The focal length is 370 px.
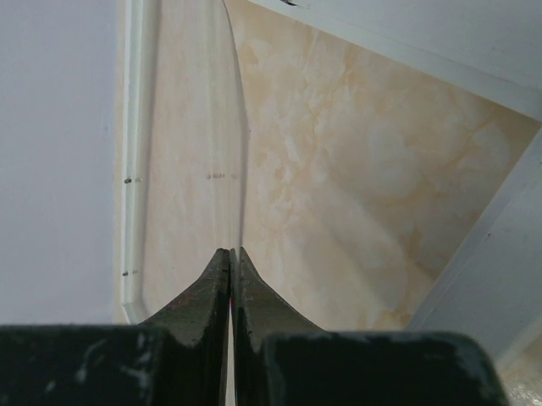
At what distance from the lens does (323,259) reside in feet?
0.571

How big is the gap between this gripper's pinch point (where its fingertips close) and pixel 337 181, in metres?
0.055

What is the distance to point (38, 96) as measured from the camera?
1.478 feet

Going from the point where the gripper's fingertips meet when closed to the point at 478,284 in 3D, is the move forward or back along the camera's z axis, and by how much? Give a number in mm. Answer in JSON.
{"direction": "back", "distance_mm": 54}

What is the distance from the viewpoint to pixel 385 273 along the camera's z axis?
145mm

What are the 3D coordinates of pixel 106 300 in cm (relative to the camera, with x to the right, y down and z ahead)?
(-34.9, 20.7, 74.5)

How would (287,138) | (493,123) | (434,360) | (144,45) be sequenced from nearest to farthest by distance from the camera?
(434,360) < (493,123) < (287,138) < (144,45)

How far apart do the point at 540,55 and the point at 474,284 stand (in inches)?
2.11

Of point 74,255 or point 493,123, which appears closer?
point 493,123

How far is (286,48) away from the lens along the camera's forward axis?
0.177 meters

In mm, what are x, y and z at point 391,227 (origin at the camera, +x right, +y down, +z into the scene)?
(45, 9, 141)

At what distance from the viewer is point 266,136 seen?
0.201 metres

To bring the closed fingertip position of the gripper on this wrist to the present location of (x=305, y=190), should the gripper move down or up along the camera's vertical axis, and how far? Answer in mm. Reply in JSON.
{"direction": "up", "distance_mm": 27}

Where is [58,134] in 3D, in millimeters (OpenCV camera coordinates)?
(-301, -97, 494)

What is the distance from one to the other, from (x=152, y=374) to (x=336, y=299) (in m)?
0.148

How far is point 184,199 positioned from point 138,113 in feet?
0.313

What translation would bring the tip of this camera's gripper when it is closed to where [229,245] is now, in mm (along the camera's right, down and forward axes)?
(-13, 8, 102)

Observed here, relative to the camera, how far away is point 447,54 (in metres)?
0.095

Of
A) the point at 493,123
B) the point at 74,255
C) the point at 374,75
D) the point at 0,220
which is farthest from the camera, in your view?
the point at 74,255

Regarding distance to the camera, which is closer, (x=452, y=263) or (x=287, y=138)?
(x=452, y=263)

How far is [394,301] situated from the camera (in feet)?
0.471

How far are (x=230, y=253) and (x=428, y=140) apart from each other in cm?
7.9

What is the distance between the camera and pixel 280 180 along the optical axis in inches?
7.63

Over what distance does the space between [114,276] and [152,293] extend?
0.310m

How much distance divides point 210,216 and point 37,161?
1.238ft

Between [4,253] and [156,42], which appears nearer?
[156,42]

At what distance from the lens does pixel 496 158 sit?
108 mm
